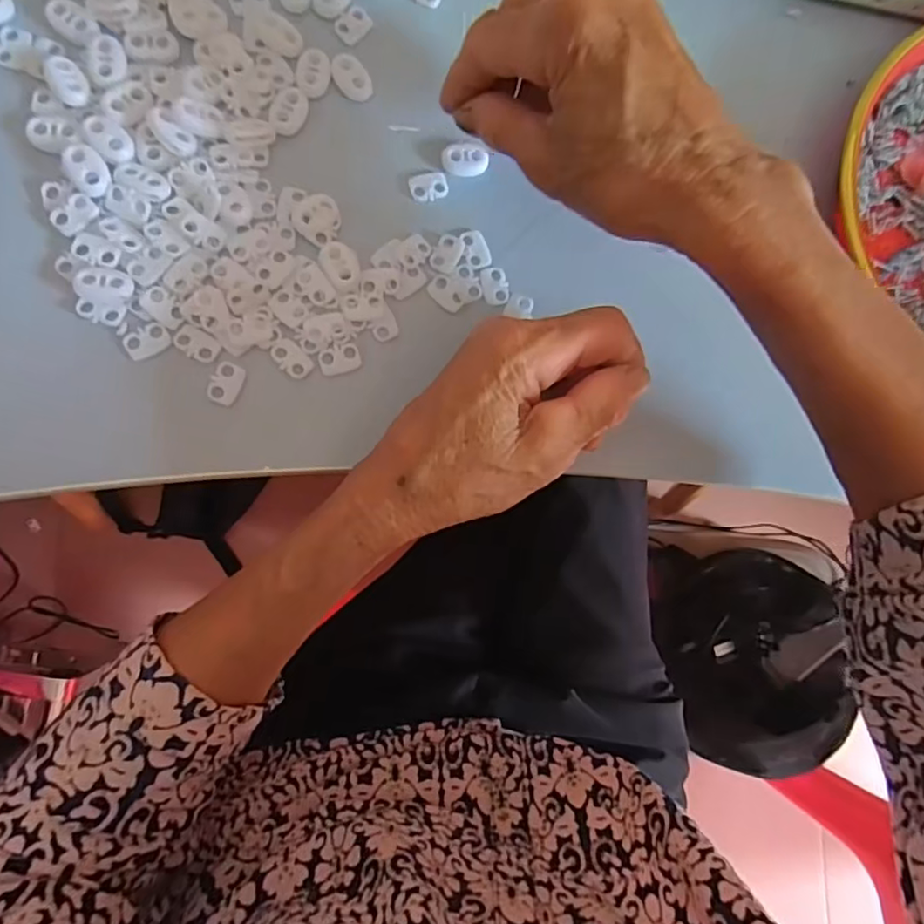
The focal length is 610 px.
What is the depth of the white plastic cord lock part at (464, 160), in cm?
29.0
